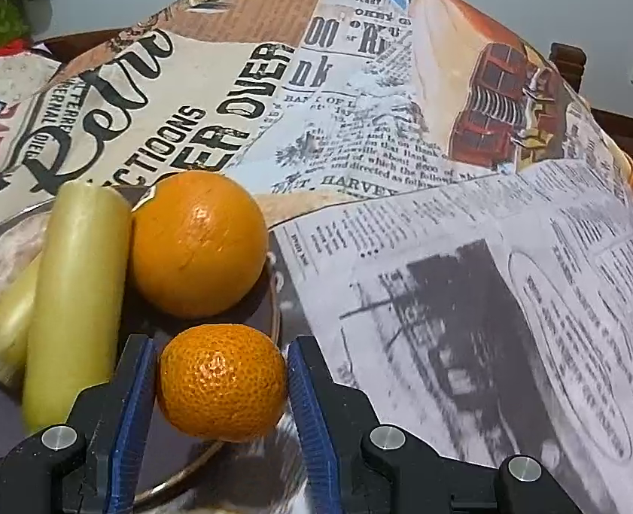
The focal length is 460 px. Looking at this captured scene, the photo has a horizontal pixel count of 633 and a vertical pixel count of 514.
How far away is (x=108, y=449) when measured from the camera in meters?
0.071

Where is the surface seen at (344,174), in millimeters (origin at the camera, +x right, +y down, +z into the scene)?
(18, -52, 291)

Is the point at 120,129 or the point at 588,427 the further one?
the point at 120,129

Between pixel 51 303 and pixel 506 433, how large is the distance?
198 millimetres

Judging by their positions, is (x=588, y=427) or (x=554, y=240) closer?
(x=588, y=427)

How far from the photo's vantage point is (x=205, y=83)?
1.344 ft

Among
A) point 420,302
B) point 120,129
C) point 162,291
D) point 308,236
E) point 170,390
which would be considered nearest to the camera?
point 170,390

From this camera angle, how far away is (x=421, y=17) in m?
0.489

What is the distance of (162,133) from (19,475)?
0.322 metres

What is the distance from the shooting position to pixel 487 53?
449 mm

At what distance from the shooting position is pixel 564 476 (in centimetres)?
17.7

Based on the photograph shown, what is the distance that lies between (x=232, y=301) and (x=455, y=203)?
6.11 inches

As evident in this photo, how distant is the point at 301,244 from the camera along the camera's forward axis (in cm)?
24.7

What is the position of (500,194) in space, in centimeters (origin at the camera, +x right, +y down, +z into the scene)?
(12.4, -3.9, 29.2)

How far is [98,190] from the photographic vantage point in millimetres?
174

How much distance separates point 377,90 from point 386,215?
0.189 metres

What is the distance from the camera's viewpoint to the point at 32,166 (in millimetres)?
296

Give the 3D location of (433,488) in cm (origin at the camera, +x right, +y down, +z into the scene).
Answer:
(2.1, 3.8, 7.0)

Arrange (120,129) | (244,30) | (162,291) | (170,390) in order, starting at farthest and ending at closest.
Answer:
1. (244,30)
2. (120,129)
3. (162,291)
4. (170,390)

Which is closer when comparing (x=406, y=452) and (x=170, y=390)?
(x=406, y=452)

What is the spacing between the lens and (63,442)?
0.069 metres

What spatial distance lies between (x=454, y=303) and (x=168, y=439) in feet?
0.485

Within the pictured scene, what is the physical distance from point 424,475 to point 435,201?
22.6 cm
